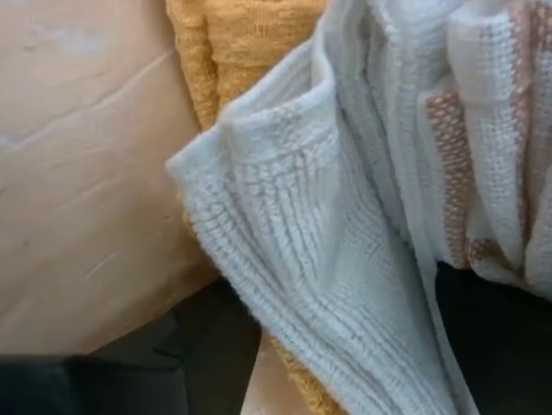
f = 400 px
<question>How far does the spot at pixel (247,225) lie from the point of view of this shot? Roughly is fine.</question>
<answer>0.08 m</answer>
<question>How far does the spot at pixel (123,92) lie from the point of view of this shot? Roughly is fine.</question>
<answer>0.08 m</answer>
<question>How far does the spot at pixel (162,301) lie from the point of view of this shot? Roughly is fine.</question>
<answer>0.09 m</answer>
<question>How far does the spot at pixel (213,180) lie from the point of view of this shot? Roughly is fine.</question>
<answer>0.07 m</answer>
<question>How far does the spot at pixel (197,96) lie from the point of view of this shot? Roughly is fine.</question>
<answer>0.09 m</answer>
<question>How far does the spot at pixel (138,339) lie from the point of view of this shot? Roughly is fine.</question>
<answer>0.06 m</answer>
